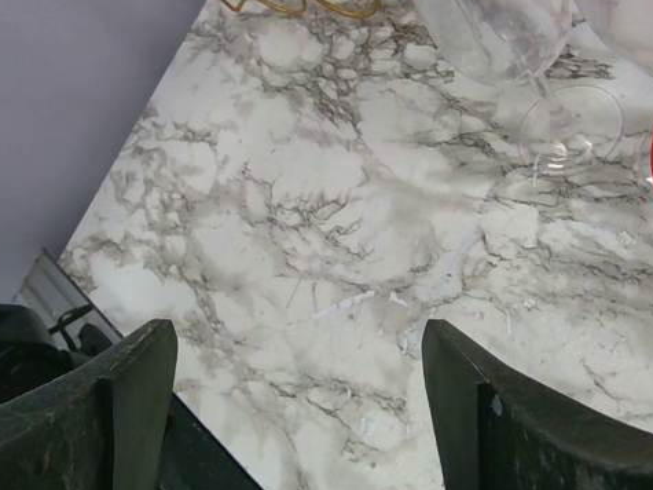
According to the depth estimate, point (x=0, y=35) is 0.676 meters from the camera.
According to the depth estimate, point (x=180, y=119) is 0.707 meters from the camera.
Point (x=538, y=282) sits 0.379 meters from the camera.
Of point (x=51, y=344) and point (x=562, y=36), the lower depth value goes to point (x=562, y=36).
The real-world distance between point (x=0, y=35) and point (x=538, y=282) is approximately 0.642 meters.
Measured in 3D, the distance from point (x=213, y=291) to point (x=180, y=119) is 0.249 meters.
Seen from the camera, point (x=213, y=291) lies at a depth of 0.563 meters.
